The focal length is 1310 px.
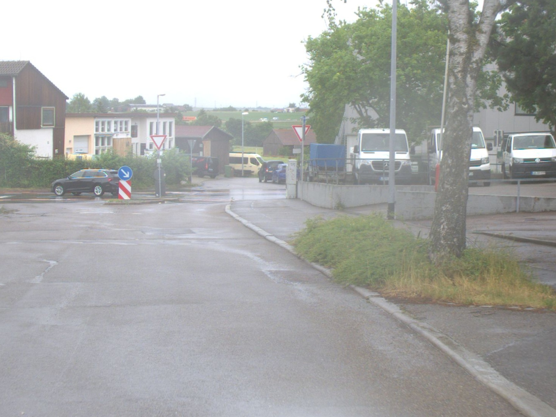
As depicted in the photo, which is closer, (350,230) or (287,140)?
(350,230)

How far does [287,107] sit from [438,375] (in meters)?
47.0

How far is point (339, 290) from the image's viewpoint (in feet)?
53.2

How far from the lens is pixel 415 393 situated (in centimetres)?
920

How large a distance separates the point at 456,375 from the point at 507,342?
1411mm

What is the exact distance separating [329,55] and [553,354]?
49.0 m

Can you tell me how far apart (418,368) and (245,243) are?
49.5 feet

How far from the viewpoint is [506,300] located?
13676 mm

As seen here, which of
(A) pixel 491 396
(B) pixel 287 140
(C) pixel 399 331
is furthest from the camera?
(B) pixel 287 140

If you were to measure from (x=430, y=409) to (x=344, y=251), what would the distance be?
10982mm

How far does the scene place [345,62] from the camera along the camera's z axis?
54533 millimetres

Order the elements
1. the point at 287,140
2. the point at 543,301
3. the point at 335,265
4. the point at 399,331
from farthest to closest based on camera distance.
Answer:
the point at 287,140
the point at 335,265
the point at 543,301
the point at 399,331

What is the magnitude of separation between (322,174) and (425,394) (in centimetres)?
3986

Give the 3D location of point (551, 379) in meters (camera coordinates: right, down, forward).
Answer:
(1.95, 1.21, 9.39)

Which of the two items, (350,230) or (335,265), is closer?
(335,265)

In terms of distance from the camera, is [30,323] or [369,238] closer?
[30,323]

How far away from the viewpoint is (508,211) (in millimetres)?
32124

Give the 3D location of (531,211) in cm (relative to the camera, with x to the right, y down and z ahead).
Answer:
(610, 7, 3161)

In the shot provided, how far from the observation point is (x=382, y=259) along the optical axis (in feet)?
54.9

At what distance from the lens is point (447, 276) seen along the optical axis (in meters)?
15.1

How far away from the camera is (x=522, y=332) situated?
462 inches

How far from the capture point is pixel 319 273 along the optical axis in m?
18.9

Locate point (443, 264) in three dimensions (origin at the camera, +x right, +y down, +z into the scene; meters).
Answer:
(1.94, 0.66, 15.47)
